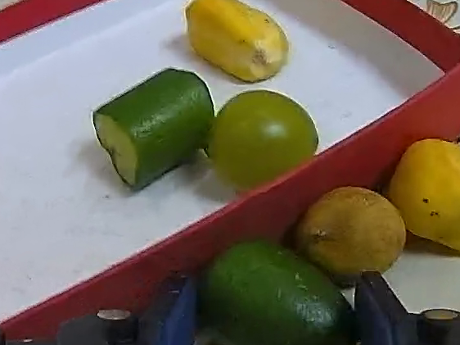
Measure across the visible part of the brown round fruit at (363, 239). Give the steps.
Real size ≈ 2.9 cm
Edges: (311, 205), (396, 260)
Size in pixels = √((396 − 311)² + (260 − 205)²) = 101 px
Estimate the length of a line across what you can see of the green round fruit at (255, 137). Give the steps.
Real size ≈ 3.5 cm
Edges: (212, 163), (304, 109)
Size in pixels = √((304 − 212)² + (163 − 109)²) = 107 px
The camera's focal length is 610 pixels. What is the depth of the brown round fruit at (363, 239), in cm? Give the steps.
Distance from the camera = focal length × real size / size in pixels = 610 × 2.9 / 101 = 17.5 cm
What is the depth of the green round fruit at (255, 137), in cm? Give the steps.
Distance from the camera = focal length × real size / size in pixels = 610 × 3.5 / 107 = 20.0 cm
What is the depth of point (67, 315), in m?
0.149
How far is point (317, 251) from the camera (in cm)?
17.1
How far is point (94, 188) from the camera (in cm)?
22.4
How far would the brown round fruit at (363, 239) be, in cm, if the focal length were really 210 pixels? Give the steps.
Distance from the camera = focal length × real size / size in pixels = 210 × 2.9 / 101 = 6.0 cm
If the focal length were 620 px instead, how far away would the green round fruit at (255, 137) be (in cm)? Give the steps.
Distance from the camera = focal length × real size / size in pixels = 620 × 3.5 / 107 = 20.3 cm
